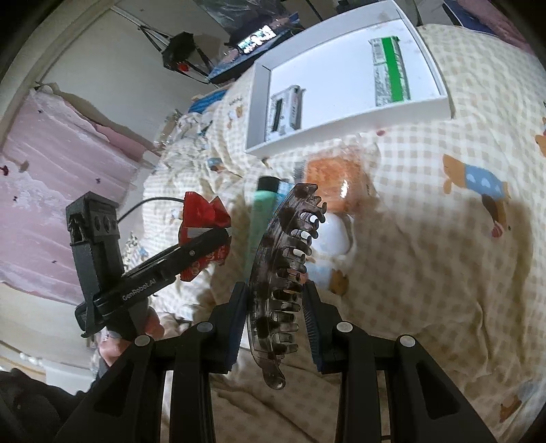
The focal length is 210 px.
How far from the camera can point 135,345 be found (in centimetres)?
6.0

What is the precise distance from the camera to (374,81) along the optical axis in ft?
0.561

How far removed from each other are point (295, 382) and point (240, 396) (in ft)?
0.180

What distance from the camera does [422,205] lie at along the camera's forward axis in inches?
5.32

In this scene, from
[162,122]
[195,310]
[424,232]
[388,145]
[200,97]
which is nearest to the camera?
[424,232]

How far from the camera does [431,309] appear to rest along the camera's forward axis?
124 mm

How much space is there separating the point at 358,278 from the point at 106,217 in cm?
26.1

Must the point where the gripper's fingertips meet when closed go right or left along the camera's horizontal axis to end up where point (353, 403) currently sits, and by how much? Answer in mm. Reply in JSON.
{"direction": "right", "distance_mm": 20}

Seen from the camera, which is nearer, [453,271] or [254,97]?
[453,271]

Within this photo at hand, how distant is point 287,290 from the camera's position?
114mm

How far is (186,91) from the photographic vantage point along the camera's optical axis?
1.227 metres

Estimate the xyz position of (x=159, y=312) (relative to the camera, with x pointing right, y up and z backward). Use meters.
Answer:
(-0.235, -0.160, -0.364)

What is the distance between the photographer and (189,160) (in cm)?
54.8

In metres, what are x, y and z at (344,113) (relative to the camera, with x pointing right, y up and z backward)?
(0.079, 0.138, -0.204)

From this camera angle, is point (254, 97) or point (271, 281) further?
point (254, 97)

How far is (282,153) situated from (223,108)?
299 millimetres

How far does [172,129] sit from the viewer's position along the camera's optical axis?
1.250 meters

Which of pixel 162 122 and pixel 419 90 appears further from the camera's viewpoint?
pixel 162 122

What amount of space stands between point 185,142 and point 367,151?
0.629 metres

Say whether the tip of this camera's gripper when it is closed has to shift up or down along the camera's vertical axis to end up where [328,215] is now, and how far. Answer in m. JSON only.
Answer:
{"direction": "up", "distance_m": 0.053}

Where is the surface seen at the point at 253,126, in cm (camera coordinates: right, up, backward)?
(-3.3, 16.3, -28.7)

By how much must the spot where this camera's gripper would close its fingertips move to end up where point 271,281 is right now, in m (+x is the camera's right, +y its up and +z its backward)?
(-0.003, 0.011, 0.018)

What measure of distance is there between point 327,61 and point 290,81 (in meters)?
0.071

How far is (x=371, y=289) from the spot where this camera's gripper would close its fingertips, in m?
0.095

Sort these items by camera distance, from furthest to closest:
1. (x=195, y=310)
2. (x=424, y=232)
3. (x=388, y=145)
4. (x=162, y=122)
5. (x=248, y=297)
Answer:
(x=162, y=122) → (x=195, y=310) → (x=388, y=145) → (x=424, y=232) → (x=248, y=297)

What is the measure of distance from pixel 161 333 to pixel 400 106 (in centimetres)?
31.9

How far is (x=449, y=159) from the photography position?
11.5cm
